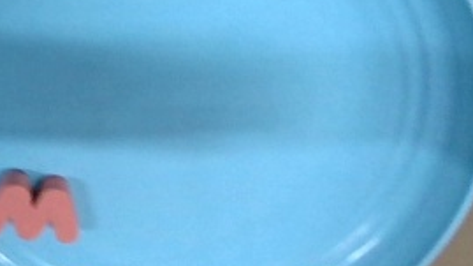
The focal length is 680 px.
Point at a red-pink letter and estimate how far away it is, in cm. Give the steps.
Pixel: (30, 208)
Opposite edges: (26, 240), (31, 184)
Apparent size = √((31 - 26)² + (240 - 184)²) = 56 px
Actual size ≈ 2.0 cm
Depth = focal length · actual size / apparent size = 680 · 2.0 / 56 = 24.3 cm
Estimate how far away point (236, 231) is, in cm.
25.0
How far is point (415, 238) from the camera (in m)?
0.238
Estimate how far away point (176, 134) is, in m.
0.232
